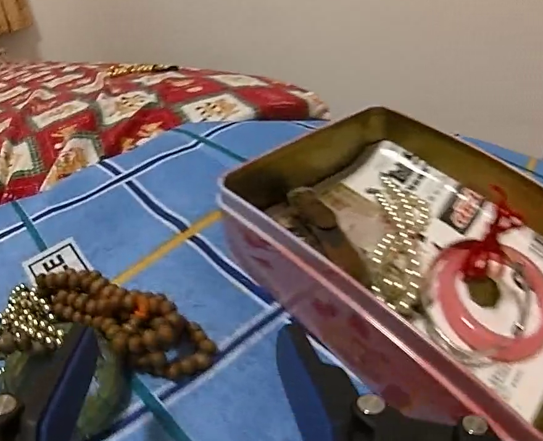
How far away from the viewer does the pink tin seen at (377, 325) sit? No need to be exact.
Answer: 5 in
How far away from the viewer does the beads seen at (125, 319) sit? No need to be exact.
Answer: 6 in
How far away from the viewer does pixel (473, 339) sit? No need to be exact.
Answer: 6 in
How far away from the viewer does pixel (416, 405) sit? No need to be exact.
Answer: 5 in
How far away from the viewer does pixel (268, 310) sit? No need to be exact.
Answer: 7 in
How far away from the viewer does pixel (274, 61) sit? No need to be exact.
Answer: 56 in
